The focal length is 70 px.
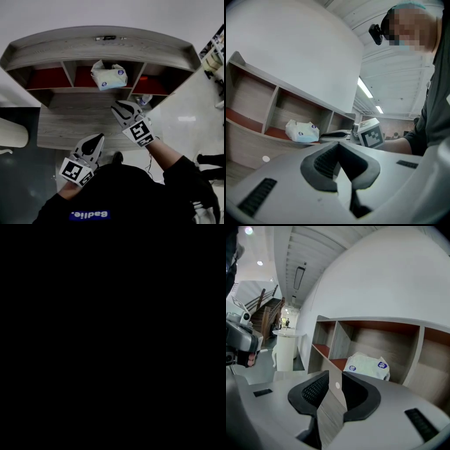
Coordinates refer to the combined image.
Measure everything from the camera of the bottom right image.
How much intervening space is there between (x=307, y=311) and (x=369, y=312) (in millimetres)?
1965

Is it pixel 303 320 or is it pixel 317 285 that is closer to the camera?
pixel 317 285

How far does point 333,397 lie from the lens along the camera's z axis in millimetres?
412

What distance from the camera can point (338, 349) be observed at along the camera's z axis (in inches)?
14.16

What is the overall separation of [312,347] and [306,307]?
2.15m

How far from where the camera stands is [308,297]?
7.304 feet

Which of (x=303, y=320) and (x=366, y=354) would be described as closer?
(x=366, y=354)

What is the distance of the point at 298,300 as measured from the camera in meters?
3.71

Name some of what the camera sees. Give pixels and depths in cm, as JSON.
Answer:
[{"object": "pack", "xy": [367, 367], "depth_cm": 18.6}]

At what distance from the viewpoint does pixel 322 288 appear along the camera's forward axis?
105.3 centimetres

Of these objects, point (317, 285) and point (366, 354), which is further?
point (317, 285)

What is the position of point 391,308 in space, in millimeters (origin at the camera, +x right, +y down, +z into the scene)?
(249, -134, 241)

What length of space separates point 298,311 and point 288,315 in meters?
0.84

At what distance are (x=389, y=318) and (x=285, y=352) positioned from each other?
47.12 inches

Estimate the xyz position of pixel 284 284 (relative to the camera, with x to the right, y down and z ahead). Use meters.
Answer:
(-2.412, -2.454, 1.996)

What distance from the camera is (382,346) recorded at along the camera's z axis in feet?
0.87

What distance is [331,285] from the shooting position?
0.79 meters

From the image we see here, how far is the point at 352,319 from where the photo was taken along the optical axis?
25.1cm
